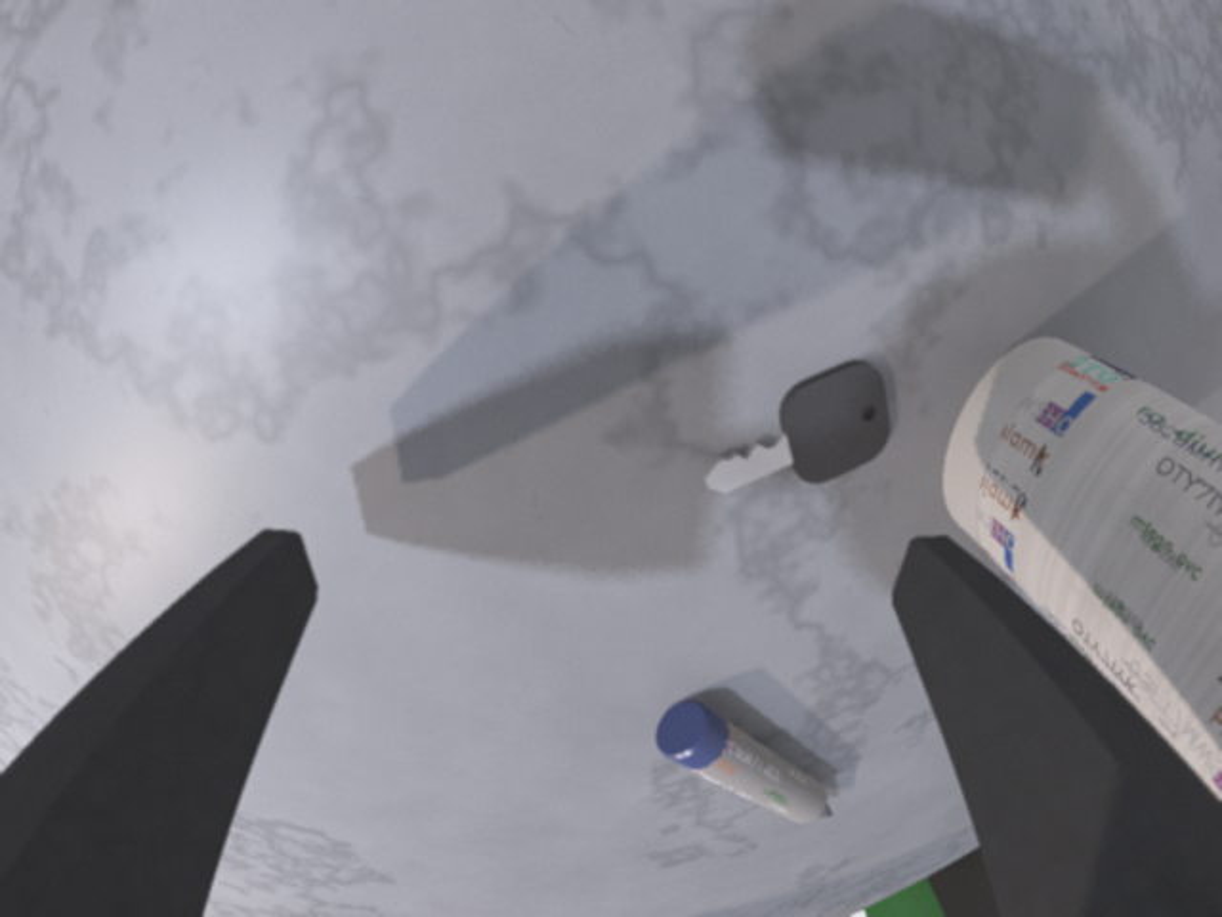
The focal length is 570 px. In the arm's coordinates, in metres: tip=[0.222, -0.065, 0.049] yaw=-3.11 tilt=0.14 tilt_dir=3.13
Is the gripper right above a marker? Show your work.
Marker: pixel (737, 763)
Going straight down, the gripper lands at: (587, 490)
Offset right in the image: about 0.042 m
Offset up in the image: about -0.088 m
Image right, in the arm's axes = (cos(yaw), sin(yaw)) = (cos(-3.11), sin(-3.11)) = (-1.000, -0.032)
Image up, in the arm's axes = (-sin(yaw), cos(yaw)) = (0.032, -1.000)
Move = offset right * image right + offset up * image up = 0.042 * (-1.000, -0.032) + (-0.088) * (0.032, -1.000) = (-0.045, 0.087) m
Goal = tip + move = (0.222, -0.065) + (-0.045, 0.087) = (0.177, 0.022) m
Length of the move = sqrt((-0.045)^2 + 0.087^2) = 0.098 m
Lined up (within 0.02 m)? 0.098 >= 0.02, so no
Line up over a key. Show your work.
Key: pixel (818, 430)
Going straight down, the gripper lands at: (587, 490)
Offset right in the image: about 0.050 m
Offset up in the image: about 0.012 m
Image right, in the arm's axes = (cos(yaw), sin(yaw)) = (cos(-3.11), sin(-3.11)) = (-1.000, -0.032)
Image up, in the arm's axes = (-sin(yaw), cos(yaw)) = (0.032, -1.000)
Move = offset right * image right + offset up * image up = 0.050 * (-1.000, -0.032) + 0.012 * (0.032, -1.000) = (-0.050, -0.014) m
Goal = tip + move = (0.222, -0.065) + (-0.050, -0.014) = (0.172, -0.079) m
Length of the move = sqrt((-0.050)^2 + (-0.014)^2) = 0.052 m
Already lined up (within 0.02 m)? 0.052 >= 0.02, so no
